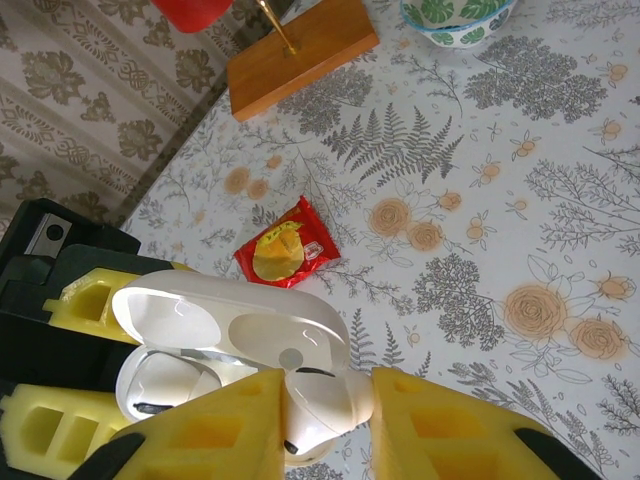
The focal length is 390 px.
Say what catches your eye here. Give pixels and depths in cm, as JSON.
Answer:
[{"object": "red snack packet", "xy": [290, 255], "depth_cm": 39.2}, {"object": "lid", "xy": [235, 325], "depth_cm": 9.0}]

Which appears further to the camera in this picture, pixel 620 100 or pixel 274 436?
pixel 620 100

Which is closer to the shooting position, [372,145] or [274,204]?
[372,145]

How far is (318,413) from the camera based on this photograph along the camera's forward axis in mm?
79

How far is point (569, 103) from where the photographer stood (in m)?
0.34

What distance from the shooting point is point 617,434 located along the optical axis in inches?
9.49

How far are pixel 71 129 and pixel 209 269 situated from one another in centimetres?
30.3

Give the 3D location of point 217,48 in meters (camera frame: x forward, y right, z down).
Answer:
(0.632, -0.172, -0.312)

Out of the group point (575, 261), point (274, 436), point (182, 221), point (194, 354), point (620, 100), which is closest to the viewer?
point (274, 436)

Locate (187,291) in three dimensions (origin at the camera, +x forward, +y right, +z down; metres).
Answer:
(0.090, -0.031, 0.012)

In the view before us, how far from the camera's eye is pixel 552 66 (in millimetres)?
359

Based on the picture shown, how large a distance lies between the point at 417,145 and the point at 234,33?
0.42 m

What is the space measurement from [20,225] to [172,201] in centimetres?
41.7

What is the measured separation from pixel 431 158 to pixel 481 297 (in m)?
0.14

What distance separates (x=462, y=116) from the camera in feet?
1.25

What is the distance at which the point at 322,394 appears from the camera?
0.262 ft

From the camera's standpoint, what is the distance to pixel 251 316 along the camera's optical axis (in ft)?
0.29

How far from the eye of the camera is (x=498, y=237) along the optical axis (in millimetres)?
321
